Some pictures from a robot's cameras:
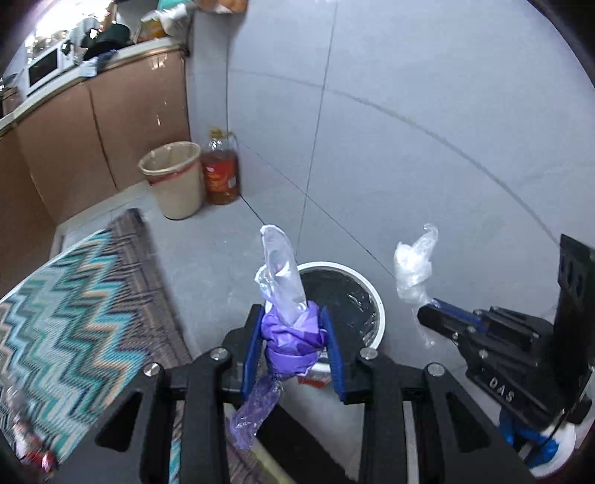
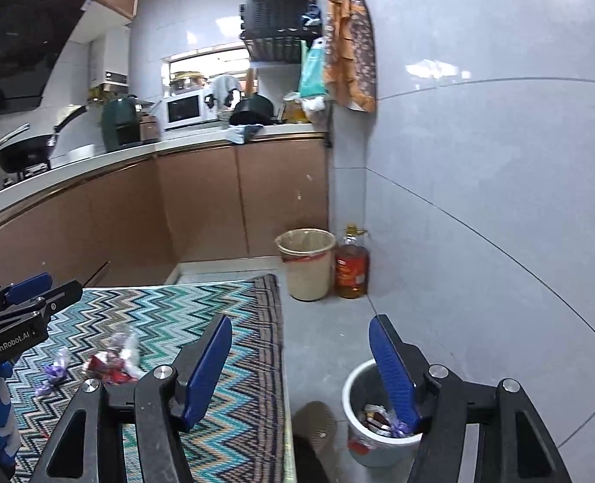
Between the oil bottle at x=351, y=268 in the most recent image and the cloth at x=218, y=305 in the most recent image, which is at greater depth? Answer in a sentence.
From the camera's viewpoint, the farther of the oil bottle at x=351, y=268 in the most recent image and the cloth at x=218, y=305 in the most recent image is the oil bottle.
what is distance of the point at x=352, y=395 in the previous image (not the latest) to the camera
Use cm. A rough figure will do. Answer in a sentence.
The point at x=352, y=395 in the previous image (not the latest) lies at roughly 6cm from the camera.
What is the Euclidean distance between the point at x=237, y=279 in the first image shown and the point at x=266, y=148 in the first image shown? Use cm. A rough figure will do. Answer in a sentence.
The segment joining the point at x=237, y=279 in the first image shown and the point at x=266, y=148 in the first image shown has a length of 47cm.
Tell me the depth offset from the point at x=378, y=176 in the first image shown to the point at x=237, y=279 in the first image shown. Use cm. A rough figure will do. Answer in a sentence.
From the viewpoint, the point at x=237, y=279 in the first image shown is farther than the point at x=378, y=176 in the first image shown by approximately 38cm.
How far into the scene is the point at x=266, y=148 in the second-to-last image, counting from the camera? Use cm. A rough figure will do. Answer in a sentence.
The point at x=266, y=148 in the second-to-last image is at a depth of 71cm.
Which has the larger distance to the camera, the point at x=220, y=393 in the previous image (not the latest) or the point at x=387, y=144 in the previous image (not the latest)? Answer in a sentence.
Out of the point at x=220, y=393 in the previous image (not the latest) and the point at x=387, y=144 in the previous image (not the latest), the one further from the camera is the point at x=387, y=144 in the previous image (not the latest).
